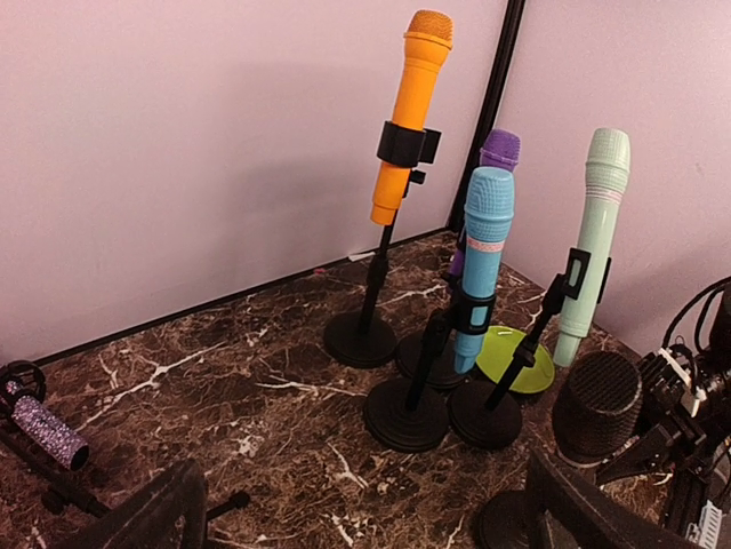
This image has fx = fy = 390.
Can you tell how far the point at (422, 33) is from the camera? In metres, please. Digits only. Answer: 0.322
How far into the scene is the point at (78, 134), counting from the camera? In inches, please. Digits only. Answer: 13.8
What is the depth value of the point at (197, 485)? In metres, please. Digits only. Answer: 0.088
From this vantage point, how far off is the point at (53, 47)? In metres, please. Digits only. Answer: 0.277
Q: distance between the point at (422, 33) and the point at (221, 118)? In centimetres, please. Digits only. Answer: 28.2
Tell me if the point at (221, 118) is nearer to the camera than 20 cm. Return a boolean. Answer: False
